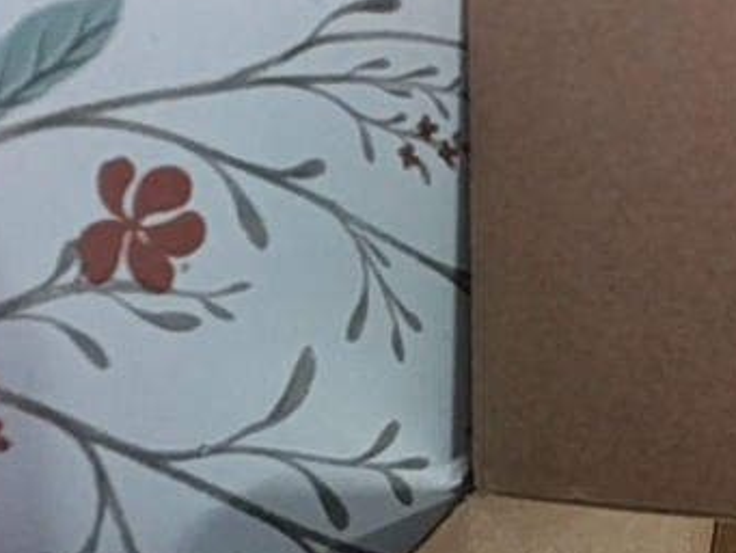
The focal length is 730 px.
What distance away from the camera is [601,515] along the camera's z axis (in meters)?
0.133

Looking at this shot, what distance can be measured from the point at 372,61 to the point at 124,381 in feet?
0.182

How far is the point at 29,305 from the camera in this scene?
0.069 metres

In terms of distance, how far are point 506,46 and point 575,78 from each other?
14 millimetres

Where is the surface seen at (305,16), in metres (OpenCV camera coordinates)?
(-0.009, -0.034, 0.093)

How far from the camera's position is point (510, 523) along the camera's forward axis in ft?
0.373

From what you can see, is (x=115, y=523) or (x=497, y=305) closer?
(x=115, y=523)

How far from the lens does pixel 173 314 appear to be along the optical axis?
0.261 ft

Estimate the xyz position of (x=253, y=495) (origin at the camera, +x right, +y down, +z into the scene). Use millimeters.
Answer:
(-14, 26, 85)

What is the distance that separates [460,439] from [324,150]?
4.8 cm

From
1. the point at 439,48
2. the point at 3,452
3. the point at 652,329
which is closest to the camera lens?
the point at 3,452

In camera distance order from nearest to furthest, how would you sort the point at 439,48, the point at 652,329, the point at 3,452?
the point at 3,452, the point at 652,329, the point at 439,48

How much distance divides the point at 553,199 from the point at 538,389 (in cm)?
2.6

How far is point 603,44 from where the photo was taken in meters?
0.094

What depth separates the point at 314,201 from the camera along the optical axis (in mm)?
93

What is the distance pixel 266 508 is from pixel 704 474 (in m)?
0.053

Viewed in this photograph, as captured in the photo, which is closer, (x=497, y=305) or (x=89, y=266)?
(x=89, y=266)

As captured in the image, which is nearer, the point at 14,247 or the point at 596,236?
the point at 14,247

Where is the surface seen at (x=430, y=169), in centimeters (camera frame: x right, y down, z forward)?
(0.9, -1.6, 10.8)

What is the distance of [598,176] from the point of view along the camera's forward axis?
0.307 feet

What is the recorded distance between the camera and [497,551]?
11.1 cm

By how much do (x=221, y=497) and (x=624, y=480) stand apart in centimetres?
5.0

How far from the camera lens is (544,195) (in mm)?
100
